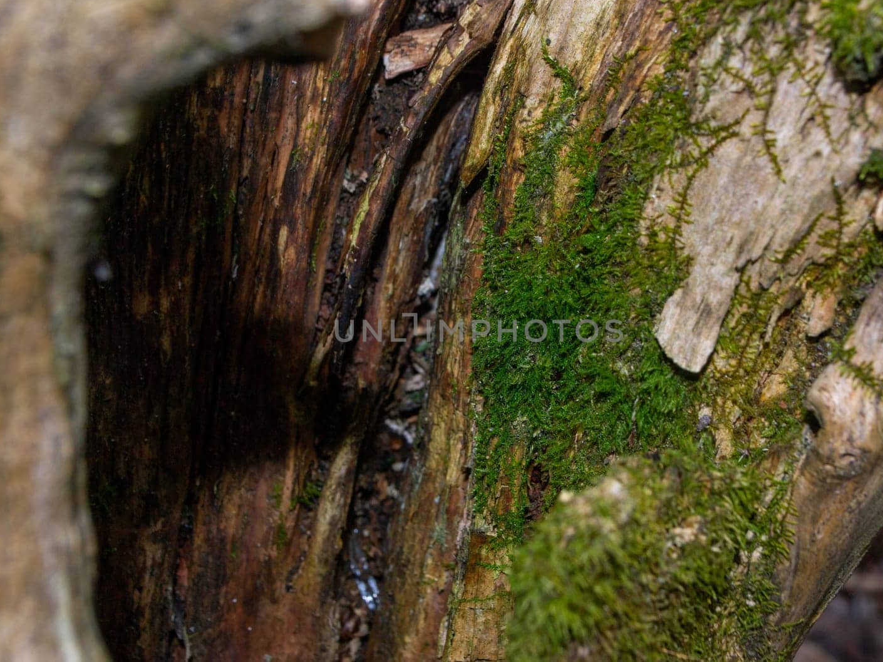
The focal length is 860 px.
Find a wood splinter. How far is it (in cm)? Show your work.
Location: (411, 50)
Endpoints: (384, 69), (451, 23)
Size in pixels = √((451 - 384)² + (69 - 23)²) = 81 px
Real size ≈ 3.0 cm
Depth = focal length × real size / size in pixels = 860 × 3.0 / 81 = 31.9 cm
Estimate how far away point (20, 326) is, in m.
0.174
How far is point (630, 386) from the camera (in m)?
0.271
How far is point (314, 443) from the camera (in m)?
0.331
